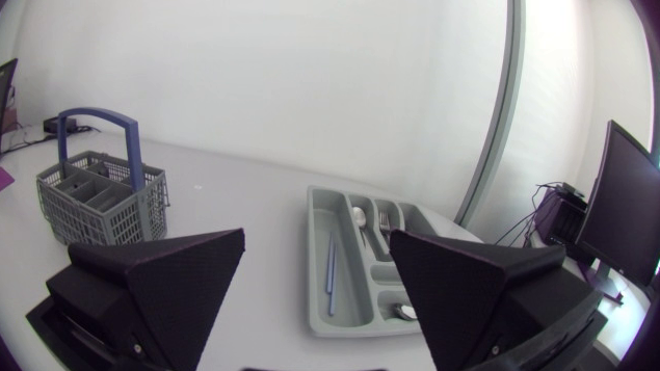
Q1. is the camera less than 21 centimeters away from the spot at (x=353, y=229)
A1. no

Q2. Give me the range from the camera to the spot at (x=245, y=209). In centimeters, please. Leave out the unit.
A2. 48.8

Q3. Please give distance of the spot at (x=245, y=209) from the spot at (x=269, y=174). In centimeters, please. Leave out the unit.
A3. 23.4

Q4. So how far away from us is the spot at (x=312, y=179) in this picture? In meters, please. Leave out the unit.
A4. 0.742

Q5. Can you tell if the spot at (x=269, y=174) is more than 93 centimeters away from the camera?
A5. no

